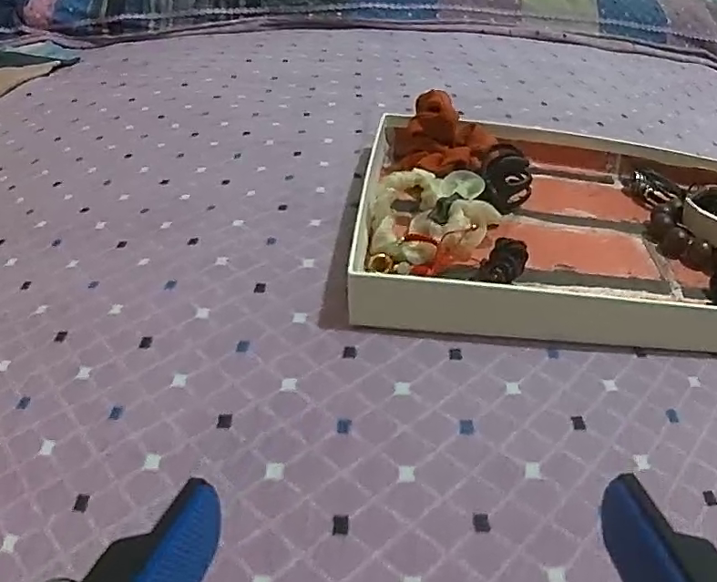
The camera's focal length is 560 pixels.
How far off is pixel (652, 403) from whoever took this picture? Roughly 9.6 inches
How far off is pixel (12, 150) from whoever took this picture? Roughly 20.1 inches
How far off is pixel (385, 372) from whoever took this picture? Roughly 10.5 inches
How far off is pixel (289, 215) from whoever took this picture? Roughly 15.3 inches
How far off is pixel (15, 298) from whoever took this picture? Roughly 12.0 inches
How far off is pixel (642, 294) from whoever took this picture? Roughly 12.5 inches
